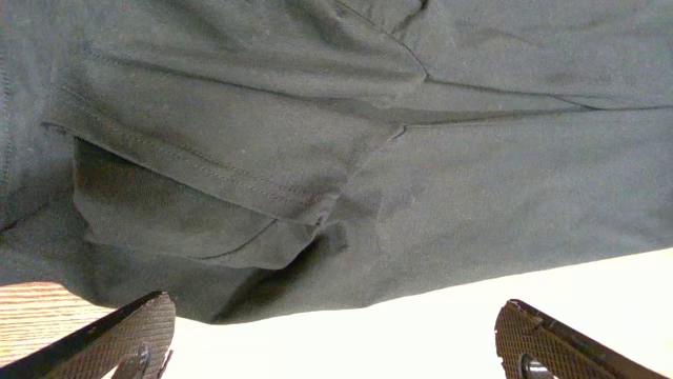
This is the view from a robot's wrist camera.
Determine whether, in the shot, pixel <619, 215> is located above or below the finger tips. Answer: above
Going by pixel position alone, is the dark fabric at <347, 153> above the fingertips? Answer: yes
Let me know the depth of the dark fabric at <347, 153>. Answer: 227mm
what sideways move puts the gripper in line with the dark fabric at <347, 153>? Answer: right 6mm
